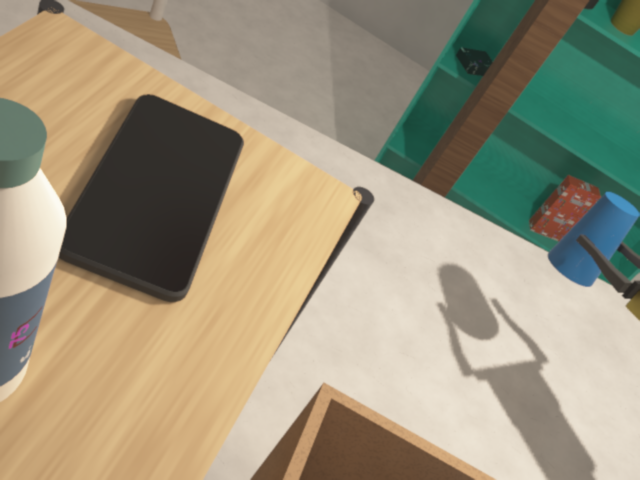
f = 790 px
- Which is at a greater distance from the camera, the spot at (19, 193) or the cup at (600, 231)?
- The cup at (600, 231).
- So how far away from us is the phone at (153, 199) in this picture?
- Roughly 44.5 centimeters.
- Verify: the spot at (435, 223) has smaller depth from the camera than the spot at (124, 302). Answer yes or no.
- No.
